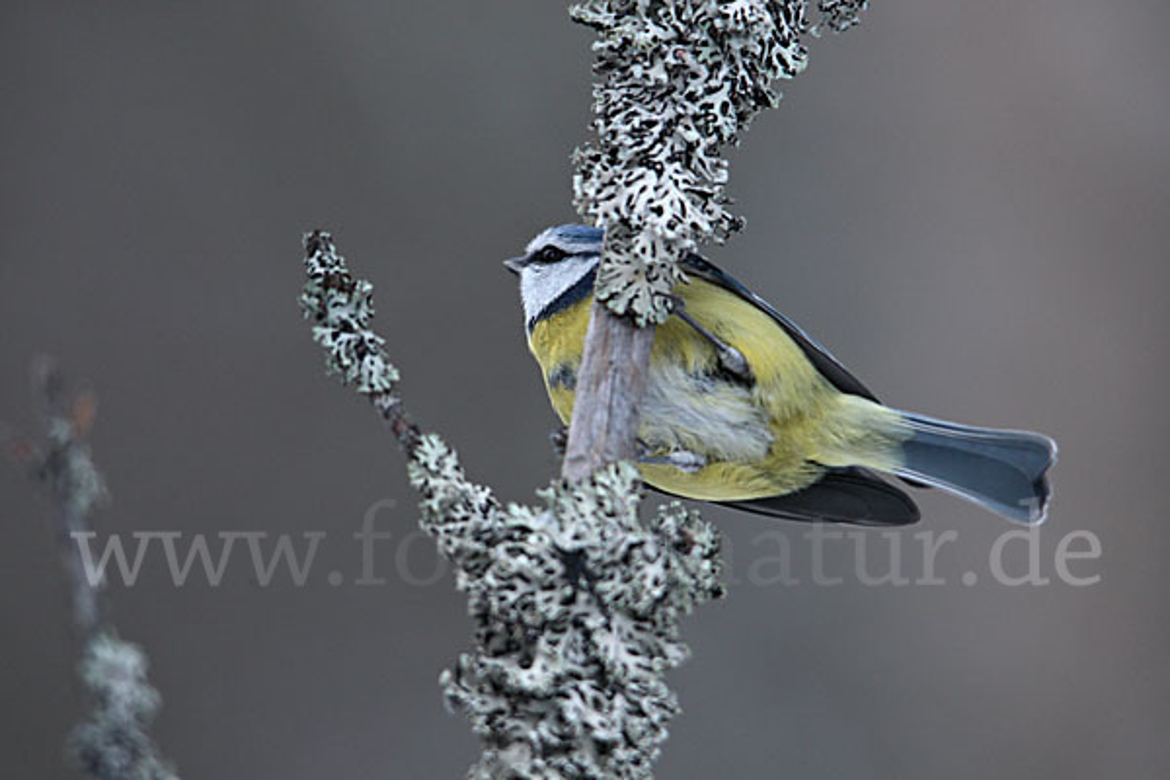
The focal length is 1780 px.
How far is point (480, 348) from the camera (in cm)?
45.6
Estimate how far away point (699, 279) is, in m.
0.337
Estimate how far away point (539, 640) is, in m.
0.240
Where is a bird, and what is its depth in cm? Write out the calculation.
Position in the image: (767, 404)
Edge pixels: (506, 264), (1040, 521)
Size in pixels = √((1040 − 506)² + (521 − 264)²) = 593 px
Real size ≈ 11.2 cm
Distance from the camera = focal length × real size / size in pixels = 1780 × 11.2 / 593 = 33.6 cm
